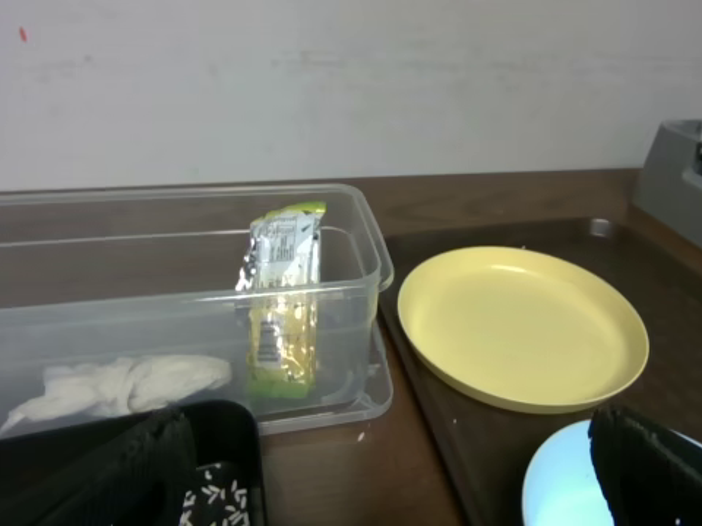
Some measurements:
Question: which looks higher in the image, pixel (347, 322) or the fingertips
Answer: In the image, pixel (347, 322) appears higher than the fingertips.

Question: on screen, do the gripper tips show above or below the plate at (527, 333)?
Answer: The gripper tips appear below the plate at (527, 333) in the photo.

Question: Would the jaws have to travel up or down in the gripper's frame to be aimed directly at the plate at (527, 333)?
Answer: In the end effector's frame, pointing straight at the plate at (527, 333) requires the gripper to move down.

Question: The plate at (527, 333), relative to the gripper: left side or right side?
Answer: From the hand's current position, the plate at (527, 333) is to the right.

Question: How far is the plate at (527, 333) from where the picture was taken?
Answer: The z-distance from the camera to the plate at (527, 333) is 365 mm.

